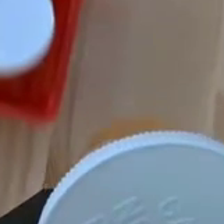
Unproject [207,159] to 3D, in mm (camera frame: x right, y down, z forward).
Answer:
(16, 8, 73)

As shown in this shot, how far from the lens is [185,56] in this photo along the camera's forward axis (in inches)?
10.60

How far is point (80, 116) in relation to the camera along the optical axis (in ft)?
0.82

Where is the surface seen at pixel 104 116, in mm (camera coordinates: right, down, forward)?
(-4, 3, 254)

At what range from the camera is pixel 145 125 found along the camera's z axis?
25.8cm

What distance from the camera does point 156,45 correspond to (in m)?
0.27

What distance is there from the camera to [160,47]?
0.27 metres

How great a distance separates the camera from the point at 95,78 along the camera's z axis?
0.26 metres

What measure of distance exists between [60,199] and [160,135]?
2.0cm

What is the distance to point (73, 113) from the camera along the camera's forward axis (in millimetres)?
249

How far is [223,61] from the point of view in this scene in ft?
0.90

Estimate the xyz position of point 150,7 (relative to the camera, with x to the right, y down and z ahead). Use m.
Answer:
(0.023, -0.061, 0.268)

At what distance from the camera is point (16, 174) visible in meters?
0.24
